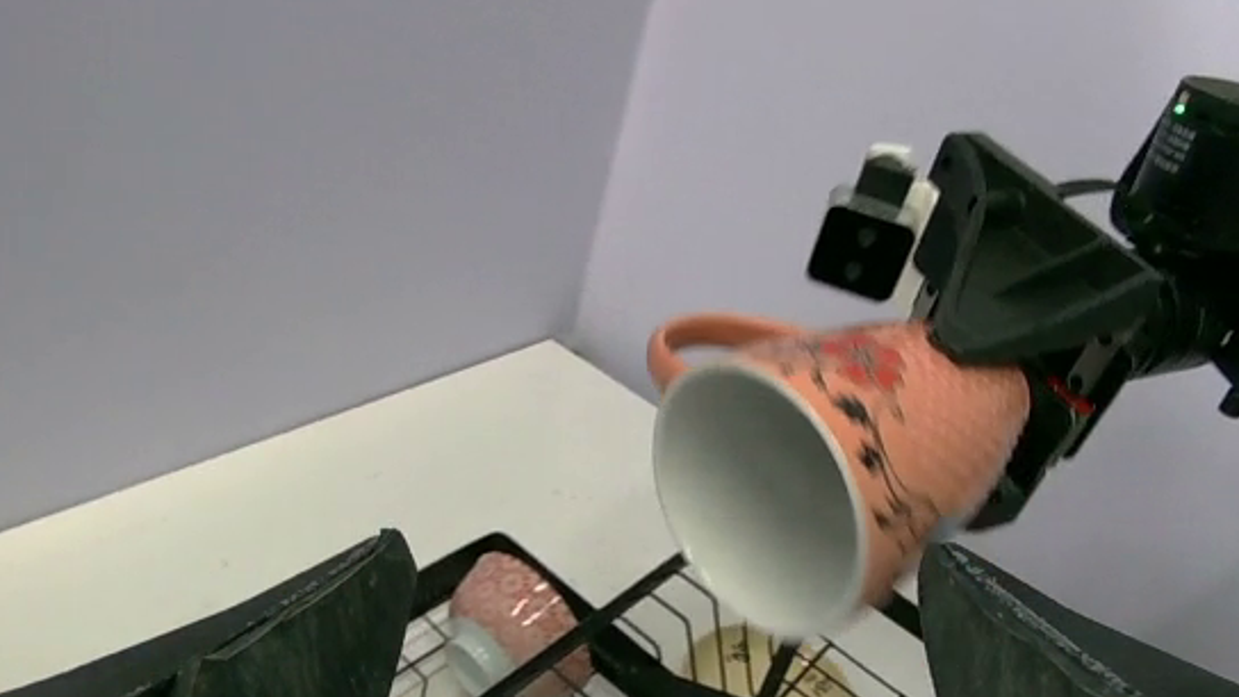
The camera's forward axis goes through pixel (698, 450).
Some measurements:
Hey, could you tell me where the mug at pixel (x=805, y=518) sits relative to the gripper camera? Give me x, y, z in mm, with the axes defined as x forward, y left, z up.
(247, -29, -19)
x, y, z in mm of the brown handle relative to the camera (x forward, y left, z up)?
(278, 12, 30)
